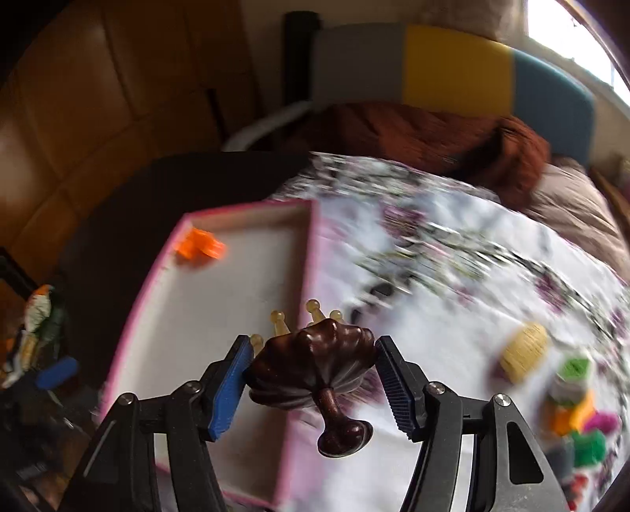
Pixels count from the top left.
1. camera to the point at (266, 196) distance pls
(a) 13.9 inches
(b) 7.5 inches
(a)
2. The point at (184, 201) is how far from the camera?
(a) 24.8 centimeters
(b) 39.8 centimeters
(b)
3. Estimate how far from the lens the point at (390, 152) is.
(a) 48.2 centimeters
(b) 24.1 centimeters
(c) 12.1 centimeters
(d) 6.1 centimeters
(a)
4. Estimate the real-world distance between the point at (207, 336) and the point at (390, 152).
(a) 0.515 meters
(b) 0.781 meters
(a)
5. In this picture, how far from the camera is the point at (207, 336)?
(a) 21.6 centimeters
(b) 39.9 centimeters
(a)
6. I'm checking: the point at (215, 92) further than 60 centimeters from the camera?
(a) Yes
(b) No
(a)
